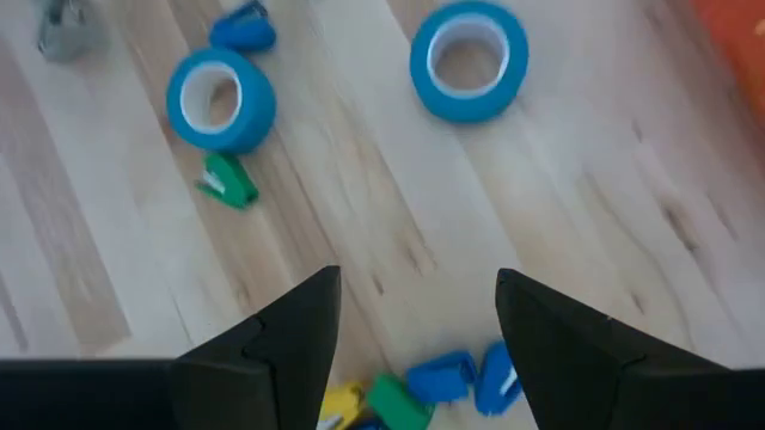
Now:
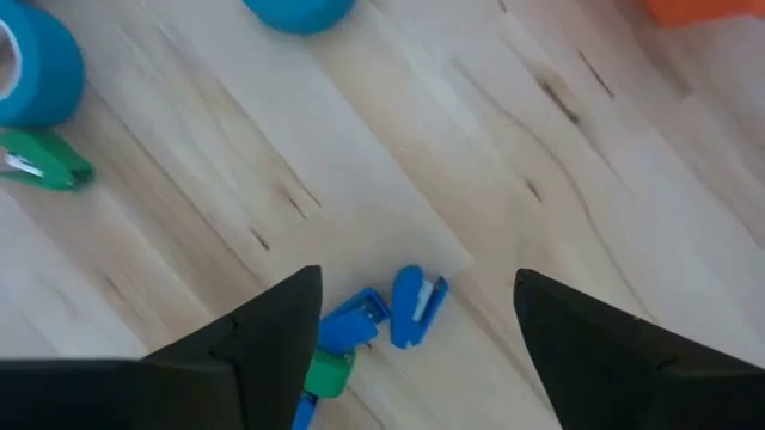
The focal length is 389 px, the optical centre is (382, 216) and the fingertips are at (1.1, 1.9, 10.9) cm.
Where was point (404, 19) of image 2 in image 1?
[548, 129]
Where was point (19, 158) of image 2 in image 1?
[212, 175]
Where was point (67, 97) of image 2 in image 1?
[257, 134]
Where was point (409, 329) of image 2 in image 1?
[494, 399]
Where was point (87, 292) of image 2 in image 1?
[225, 291]
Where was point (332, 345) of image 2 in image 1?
[422, 396]
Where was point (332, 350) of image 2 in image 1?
[421, 400]
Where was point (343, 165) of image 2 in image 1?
[464, 237]
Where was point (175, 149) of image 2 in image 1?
[326, 192]
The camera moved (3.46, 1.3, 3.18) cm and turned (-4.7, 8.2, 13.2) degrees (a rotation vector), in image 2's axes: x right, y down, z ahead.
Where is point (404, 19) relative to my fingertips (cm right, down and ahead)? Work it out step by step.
Match in image 1: (548, 129)
Lens distortion: small
Without the rotation = (548, 129) rotated by (4.7, -8.2, -13.2) degrees = (462, 71)
Disparity in x = 462 − 404 = 58 px
Pixels from centre = 462 − 382 = 80 px
Depth = (focal length × move right − pixels from centre × move ahead) / disparity = (389 × 3.46 − 80 × 3.18) / 58 = (1345.94 − 254.4) / 58 = 1091.54 / 58 = 18.8 cm
Right of the camera = (x − centre x) × depth / focal length = (404 − 382) × 18.8 / 389 = 1.1 cm
Down from the camera = (y − centre y) × depth / focal length = (19 − 216) × 18.8 / 389 = -9.5 cm
From the fingertips = (right, down, depth) − fingertips = (1.1, -9.5, 18.8) − (1.1, 1.9, 10.9) = (0.0, -11.4, 7.9) cm
Would the fingertips close on that exact spot? no
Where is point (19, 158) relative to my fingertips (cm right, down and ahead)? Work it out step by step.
Match in image 1: (212, 175)
Lens distortion: small
Without the rotation = (212, 175) rotated by (4.7, -8.2, -13.2) degrees = (130, 188)
Disparity in x = 130 − 19 = 111 px
Pixels from centre = 130 − 382 = -252 px
Depth = (focal length × move right − pixels from centre × move ahead) / disparity = (389 × 3.46 − (-252) × 3.18) / 111 = (1345.94 − (-801.36)) / 111 = 2147.3 / 111 = 19.3 cm
Right of the camera ≈ -18.2 cm
Down from the camera ≈ -2.9 cm
From the fingertips = (right, down, depth) − fingertips = (-18.2, -2.9, 19.3) − (1.1, 1.9, 10.9) = (-19.3, -4.8, 8.4) cm
Would the fingertips close on that exact spot? no
